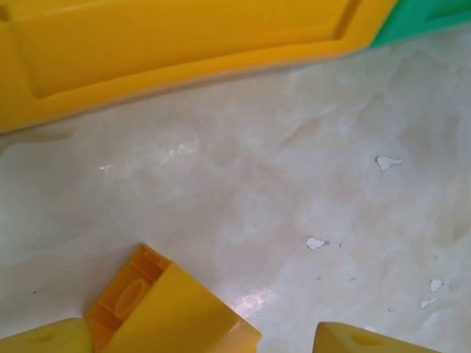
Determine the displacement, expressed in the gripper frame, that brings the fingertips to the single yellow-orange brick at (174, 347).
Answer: left: 0.8 cm / down: 0.9 cm / forward: 0.6 cm
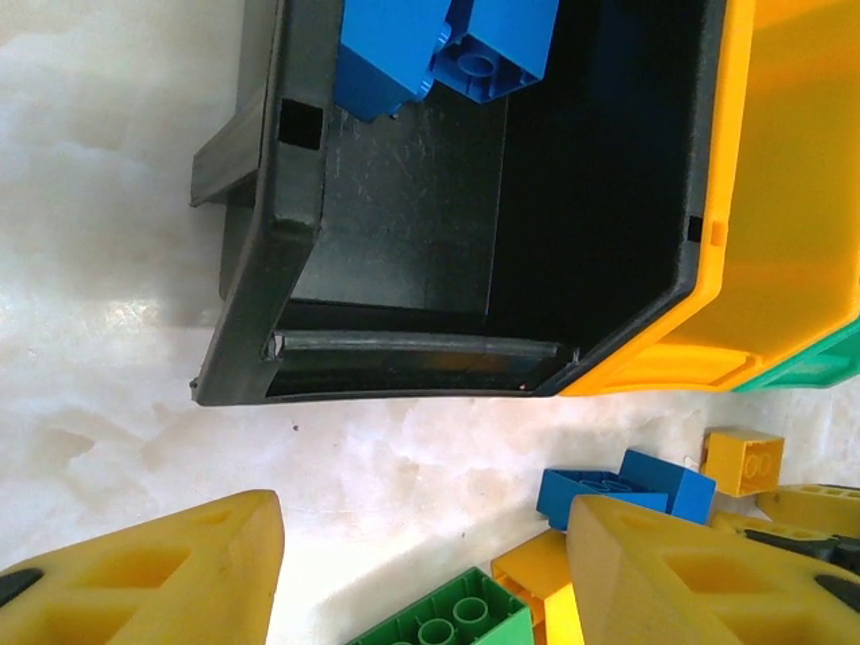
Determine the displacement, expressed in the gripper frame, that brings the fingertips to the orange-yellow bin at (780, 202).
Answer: right: 15.7 cm / up: 2.0 cm / forward: 16.4 cm
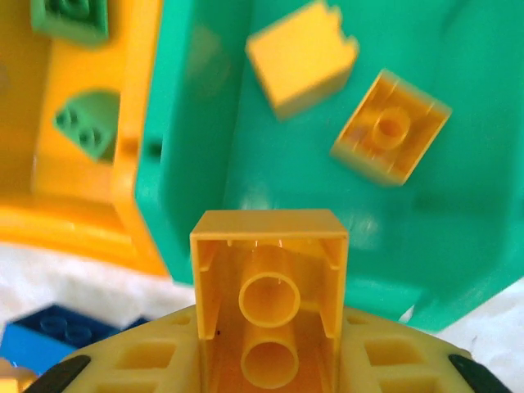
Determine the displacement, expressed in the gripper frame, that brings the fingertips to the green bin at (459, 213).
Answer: right: 7.2 cm / up: 1.7 cm / forward: 3.4 cm
